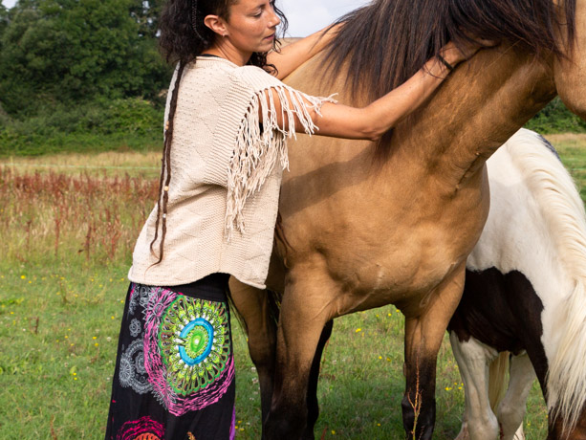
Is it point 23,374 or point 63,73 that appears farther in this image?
point 63,73

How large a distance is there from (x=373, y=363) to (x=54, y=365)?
2.23m

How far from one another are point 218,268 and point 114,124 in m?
38.8

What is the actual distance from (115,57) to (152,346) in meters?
45.7

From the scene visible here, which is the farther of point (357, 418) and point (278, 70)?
point (357, 418)

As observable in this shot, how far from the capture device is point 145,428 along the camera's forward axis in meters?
2.54

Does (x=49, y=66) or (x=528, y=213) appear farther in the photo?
(x=49, y=66)

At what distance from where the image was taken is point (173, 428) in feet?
8.26

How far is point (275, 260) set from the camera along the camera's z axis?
3242mm

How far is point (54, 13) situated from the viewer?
155 ft

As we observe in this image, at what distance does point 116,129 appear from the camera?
3984cm

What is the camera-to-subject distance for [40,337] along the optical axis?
21.4 feet

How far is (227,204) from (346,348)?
400 centimetres

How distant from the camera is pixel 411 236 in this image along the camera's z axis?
2.72 meters

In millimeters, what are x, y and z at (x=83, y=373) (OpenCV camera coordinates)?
(-1368, 1034, 5663)

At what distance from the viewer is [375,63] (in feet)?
9.11

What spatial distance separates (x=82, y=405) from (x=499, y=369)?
2.55 meters

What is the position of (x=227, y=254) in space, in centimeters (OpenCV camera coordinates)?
(-19, 11, 253)

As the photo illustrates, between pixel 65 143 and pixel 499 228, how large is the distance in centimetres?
3438

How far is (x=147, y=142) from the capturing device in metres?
35.1

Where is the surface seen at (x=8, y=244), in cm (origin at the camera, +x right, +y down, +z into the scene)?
(-322, 27, 986)

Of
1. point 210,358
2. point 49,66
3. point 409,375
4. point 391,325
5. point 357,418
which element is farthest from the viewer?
point 49,66

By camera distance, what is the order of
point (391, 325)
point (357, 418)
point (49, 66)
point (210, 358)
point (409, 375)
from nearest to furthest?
point (210, 358)
point (409, 375)
point (357, 418)
point (391, 325)
point (49, 66)
